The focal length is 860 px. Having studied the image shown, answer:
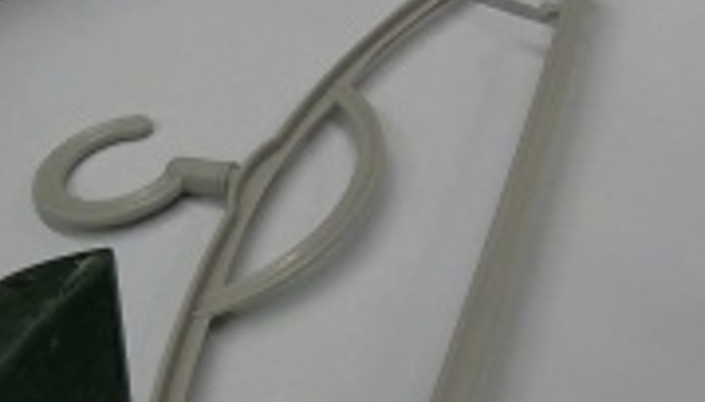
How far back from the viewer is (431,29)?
38.1 cm

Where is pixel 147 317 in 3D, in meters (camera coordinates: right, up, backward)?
(-0.065, -0.037, -0.278)

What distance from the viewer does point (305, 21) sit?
397mm

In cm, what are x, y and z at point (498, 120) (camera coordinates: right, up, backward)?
(5.7, 3.1, -32.9)

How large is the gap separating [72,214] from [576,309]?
0.585 feet

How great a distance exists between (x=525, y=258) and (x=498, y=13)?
0.150m

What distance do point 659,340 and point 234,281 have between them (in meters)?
0.135

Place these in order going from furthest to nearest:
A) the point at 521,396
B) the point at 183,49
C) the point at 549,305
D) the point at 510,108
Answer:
the point at 183,49
the point at 510,108
the point at 549,305
the point at 521,396

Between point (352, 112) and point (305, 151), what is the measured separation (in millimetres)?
24

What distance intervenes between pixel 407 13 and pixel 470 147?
0.290ft

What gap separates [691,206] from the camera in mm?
281

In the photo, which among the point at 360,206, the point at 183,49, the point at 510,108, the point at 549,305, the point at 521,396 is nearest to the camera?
the point at 521,396

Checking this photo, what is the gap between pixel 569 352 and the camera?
0.245m

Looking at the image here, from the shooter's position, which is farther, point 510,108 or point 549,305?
point 510,108

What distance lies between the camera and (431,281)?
273mm

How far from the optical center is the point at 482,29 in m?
0.376

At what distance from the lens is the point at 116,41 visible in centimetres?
40.5

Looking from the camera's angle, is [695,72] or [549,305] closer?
[549,305]

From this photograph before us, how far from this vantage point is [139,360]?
10.43 inches

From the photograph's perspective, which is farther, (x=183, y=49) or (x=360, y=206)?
(x=183, y=49)

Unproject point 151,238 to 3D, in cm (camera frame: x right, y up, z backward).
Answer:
(-6.9, -1.3, -30.4)

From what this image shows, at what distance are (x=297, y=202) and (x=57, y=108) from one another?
0.421 ft

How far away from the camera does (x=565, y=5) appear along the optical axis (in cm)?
34.5
